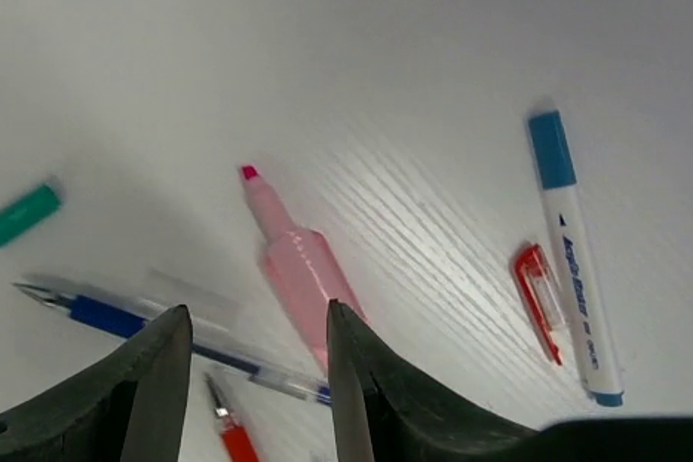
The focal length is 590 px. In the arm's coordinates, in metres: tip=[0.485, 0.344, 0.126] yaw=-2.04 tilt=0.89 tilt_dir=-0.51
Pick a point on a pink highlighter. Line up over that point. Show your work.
Pink highlighter: pixel (300, 265)
Spot straight below the gripper: (258, 290)
Offset right in the image ~ 0.017 m
Offset up in the image ~ 0.011 m
Image right, in the arm's axes = (cos(yaw), sin(yaw)) = (cos(-2.04), sin(-2.04)) = (-0.452, -0.892)
Image up, in the arm's axes = (-sin(yaw), cos(yaw)) = (0.892, -0.452)
Move = offset right * image right + offset up * image up = 0.017 * (-0.452, -0.892) + 0.011 * (0.892, -0.452) = (0.002, -0.020) m
Target = tip + move = (0.485, 0.344) + (0.002, -0.020) = (0.487, 0.324) m
Length of the move = sqrt(0.002**2 + (-0.020)**2) = 0.02010 m
Lined up already (within 0.02 m)? 0.02010 >= 0.02, so no
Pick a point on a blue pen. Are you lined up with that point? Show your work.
Blue pen: pixel (106, 317)
Spot straight below the gripper: (258, 290)
Offset right in the image ~ -0.059 m
Offset up in the image ~ -0.009 m
Image right, in the arm's axes = (cos(yaw), sin(yaw)) = (cos(-2.04), sin(-2.04)) = (-0.452, -0.892)
Image up, in the arm's axes = (-sin(yaw), cos(yaw)) = (0.892, -0.452)
Move = offset right * image right + offset up * image up = -0.059 * (-0.452, -0.892) + (-0.009) * (0.892, -0.452) = (0.019, 0.057) m
Target = tip + move = (0.485, 0.344) + (0.019, 0.057) = (0.504, 0.401) m
Length of the move = sqrt(0.019**2 + 0.057**2) = 0.060 m
Lined up (within 0.02 m)? 0.060 >= 0.02, so no
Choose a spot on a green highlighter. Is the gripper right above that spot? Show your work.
Green highlighter: pixel (20, 216)
Spot straight below the gripper: (258, 290)
Offset right in the image ~ -0.092 m
Offset up in the image ~ 0.032 m
Image right, in the arm's axes = (cos(yaw), sin(yaw)) = (cos(-2.04), sin(-2.04)) = (-0.452, -0.892)
Image up, in the arm's axes = (-sin(yaw), cos(yaw)) = (0.892, -0.452)
Move = offset right * image right + offset up * image up = -0.092 * (-0.452, -0.892) + 0.032 * (0.892, -0.452) = (0.070, 0.068) m
Target = tip + move = (0.485, 0.344) + (0.070, 0.068) = (0.555, 0.412) m
Length of the move = sqrt(0.070**2 + 0.068**2) = 0.098 m
Lined up (within 0.02 m)? 0.098 >= 0.02, so no
